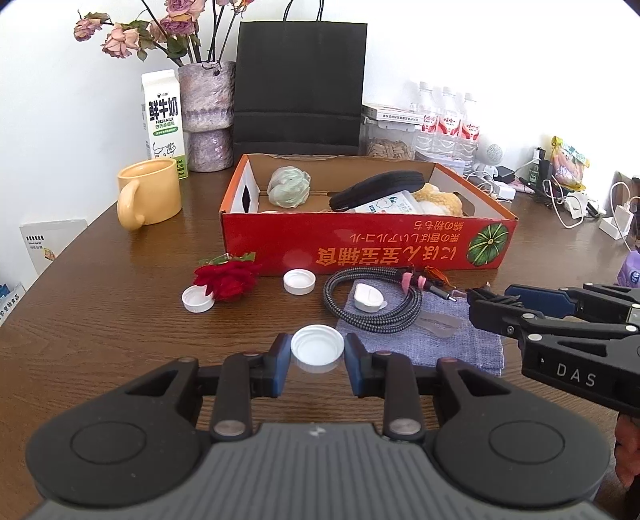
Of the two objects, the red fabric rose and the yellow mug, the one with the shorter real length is the red fabric rose.
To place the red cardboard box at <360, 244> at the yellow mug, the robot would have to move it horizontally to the left in the image.
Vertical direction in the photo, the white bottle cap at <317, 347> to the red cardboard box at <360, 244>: up.
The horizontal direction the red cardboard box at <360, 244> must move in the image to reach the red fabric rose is left.
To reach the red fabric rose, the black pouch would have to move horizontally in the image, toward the left.
